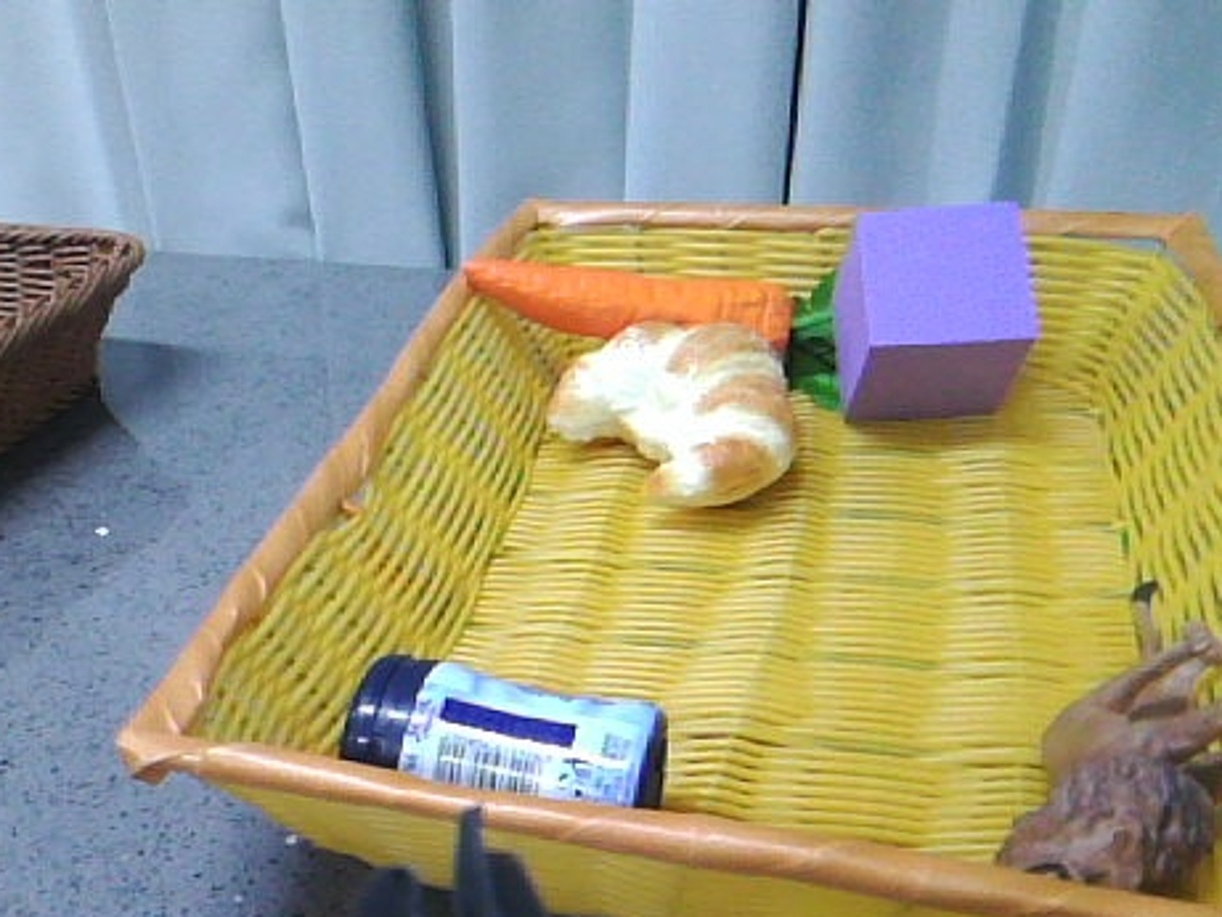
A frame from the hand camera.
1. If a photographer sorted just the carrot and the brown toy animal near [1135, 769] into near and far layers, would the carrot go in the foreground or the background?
The background
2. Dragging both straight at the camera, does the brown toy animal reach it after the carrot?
No
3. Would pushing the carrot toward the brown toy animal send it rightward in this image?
Yes
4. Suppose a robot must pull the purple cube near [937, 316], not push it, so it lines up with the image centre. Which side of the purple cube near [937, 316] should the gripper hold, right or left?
Left
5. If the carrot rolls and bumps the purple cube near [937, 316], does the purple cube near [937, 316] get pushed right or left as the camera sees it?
Right
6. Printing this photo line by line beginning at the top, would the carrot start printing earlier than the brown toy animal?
Yes
